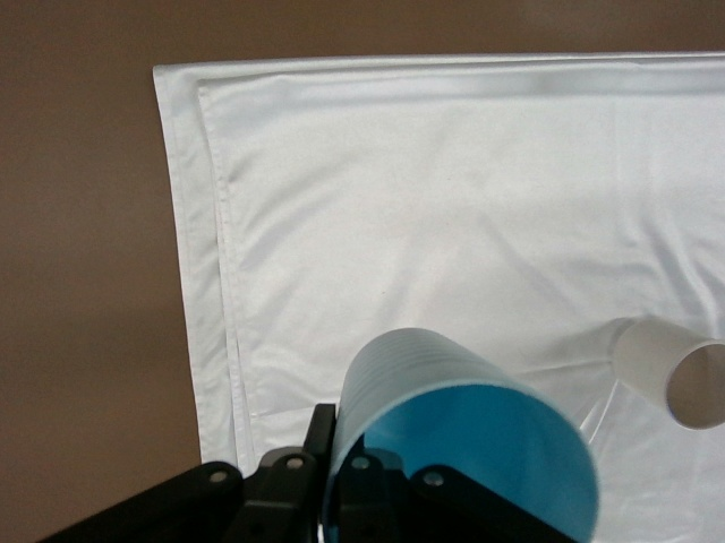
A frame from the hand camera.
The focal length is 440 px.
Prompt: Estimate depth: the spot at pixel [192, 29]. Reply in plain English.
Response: Somewhere near 16.8 inches.

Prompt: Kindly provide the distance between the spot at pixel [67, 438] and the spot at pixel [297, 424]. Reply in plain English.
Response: I'd say 9.8 inches.

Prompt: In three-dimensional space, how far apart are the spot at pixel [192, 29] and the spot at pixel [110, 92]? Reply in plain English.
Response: Estimated: 4.0 inches.

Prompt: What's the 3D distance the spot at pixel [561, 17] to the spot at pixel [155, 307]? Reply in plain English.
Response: ~20.8 inches

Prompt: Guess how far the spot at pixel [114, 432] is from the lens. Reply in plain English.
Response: Roughly 18.8 inches from the viewpoint.

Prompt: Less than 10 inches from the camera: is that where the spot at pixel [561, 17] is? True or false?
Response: False

